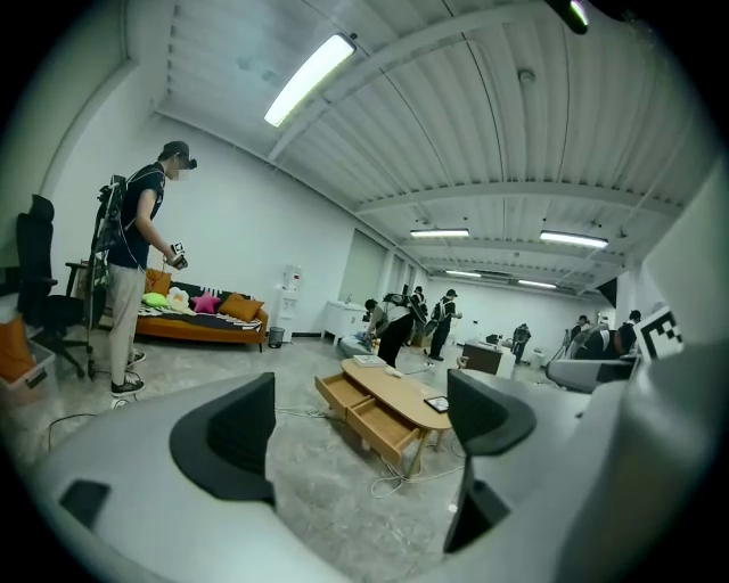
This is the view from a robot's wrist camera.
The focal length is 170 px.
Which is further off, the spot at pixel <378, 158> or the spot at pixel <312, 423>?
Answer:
I'd go with the spot at pixel <378, 158>.
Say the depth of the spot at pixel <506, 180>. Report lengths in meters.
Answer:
It's about 1.61 metres away.
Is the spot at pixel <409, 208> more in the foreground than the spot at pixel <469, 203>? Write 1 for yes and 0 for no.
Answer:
0
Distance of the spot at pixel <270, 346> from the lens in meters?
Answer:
2.25 metres from the camera.
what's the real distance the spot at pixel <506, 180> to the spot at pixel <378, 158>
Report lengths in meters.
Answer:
Estimated: 1.70 metres.
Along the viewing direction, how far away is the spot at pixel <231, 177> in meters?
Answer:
It's 1.84 metres away.
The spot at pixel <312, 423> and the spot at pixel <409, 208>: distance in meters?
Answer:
I get 3.54 metres.
